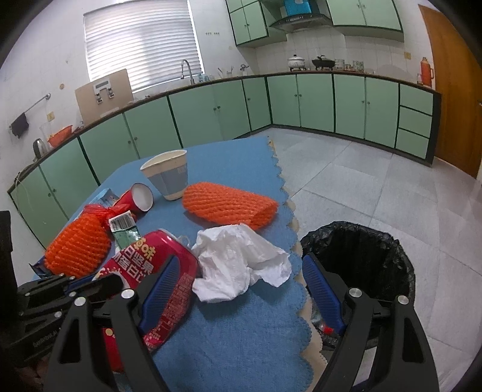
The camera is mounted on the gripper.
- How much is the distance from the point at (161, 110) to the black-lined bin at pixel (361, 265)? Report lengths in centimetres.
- Roughly 177.3 centimeters.
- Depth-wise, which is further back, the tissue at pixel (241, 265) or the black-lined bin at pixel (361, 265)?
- The black-lined bin.
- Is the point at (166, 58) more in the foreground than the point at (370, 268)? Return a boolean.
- False
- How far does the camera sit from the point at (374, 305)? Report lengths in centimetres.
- Roughly 6.6 centimeters.
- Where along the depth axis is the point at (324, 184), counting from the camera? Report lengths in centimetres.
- Roughly 116.7 centimeters.
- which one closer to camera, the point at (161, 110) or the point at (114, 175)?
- The point at (114, 175).
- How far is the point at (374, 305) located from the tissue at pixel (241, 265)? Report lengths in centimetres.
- Roughly 10.8 centimeters.
